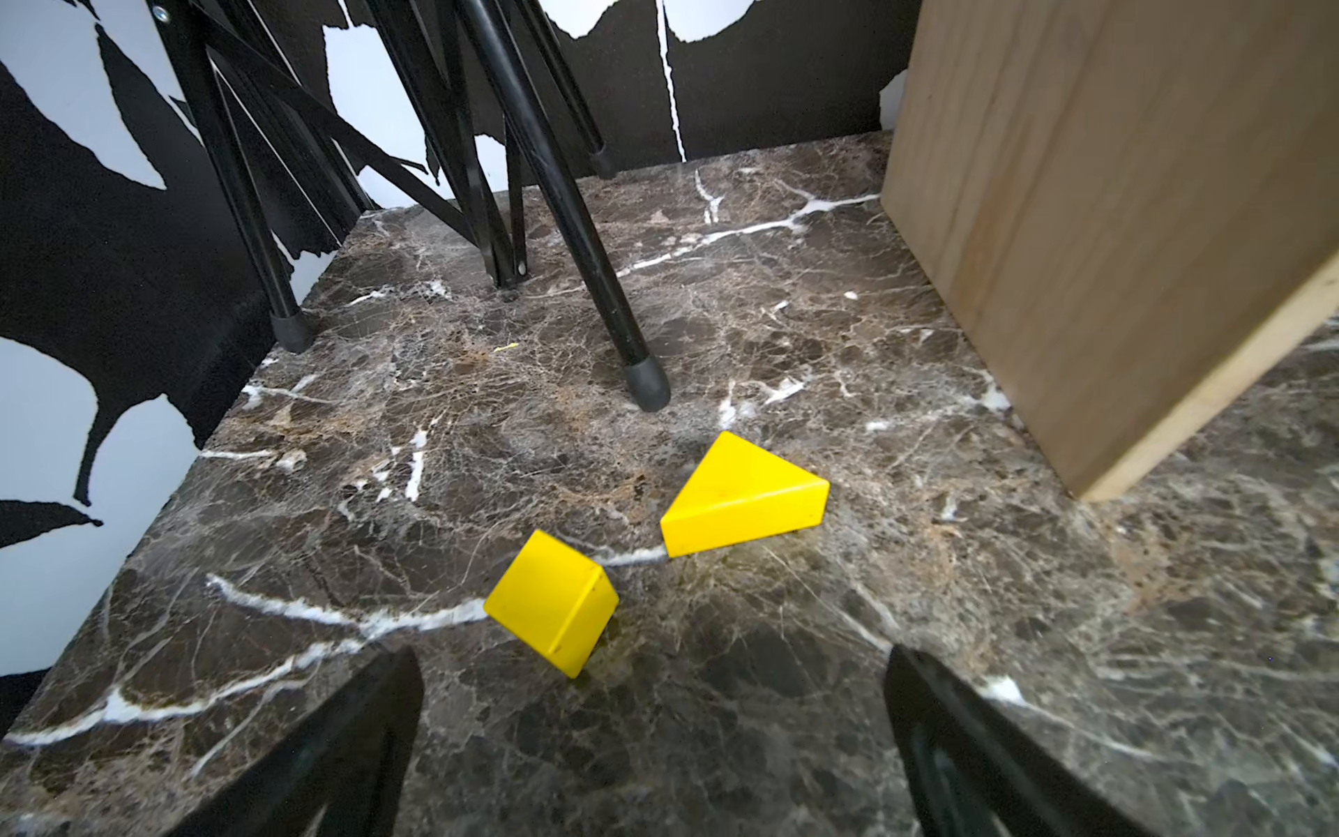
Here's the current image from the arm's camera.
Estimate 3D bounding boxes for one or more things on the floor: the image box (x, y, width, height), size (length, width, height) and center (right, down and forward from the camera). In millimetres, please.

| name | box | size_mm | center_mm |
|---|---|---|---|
| yellow cube | [484, 530, 135, 148] | [30, 27, 31] | [-35, 59, 155] |
| yellow triangular block | [661, 432, 169, 125] | [57, 26, 29] | [25, 27, 172] |

